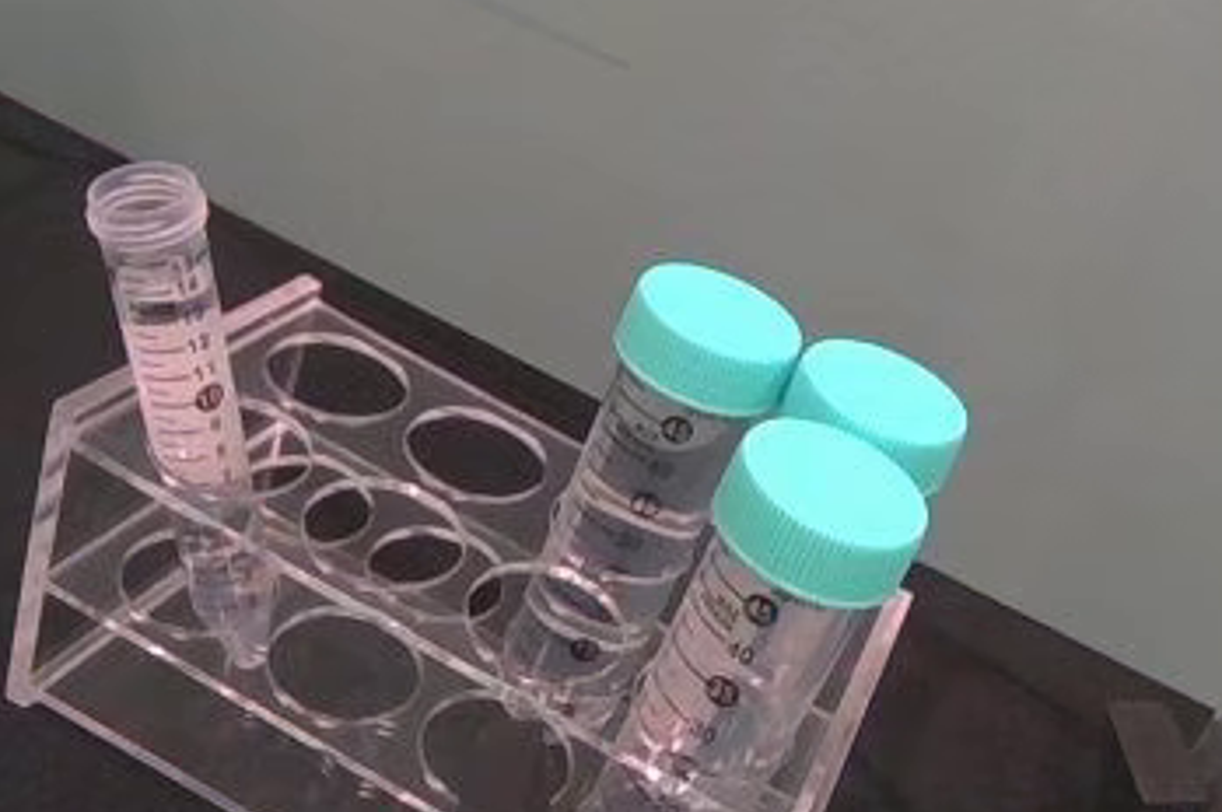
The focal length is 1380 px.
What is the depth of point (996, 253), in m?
0.775
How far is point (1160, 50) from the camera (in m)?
0.708
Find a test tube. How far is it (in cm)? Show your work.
Position in the image: (145, 204)
Opposite edges: (143, 427), (235, 402)
Size in pixels = sqrt((235 - 143)^2 + (427 - 402)^2) = 95 px
True size ≈ 1.6 cm
Depth = focal length * true size / size in pixels = 1380 * 1.6 / 95 = 23.2 cm
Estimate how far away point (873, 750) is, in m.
0.355
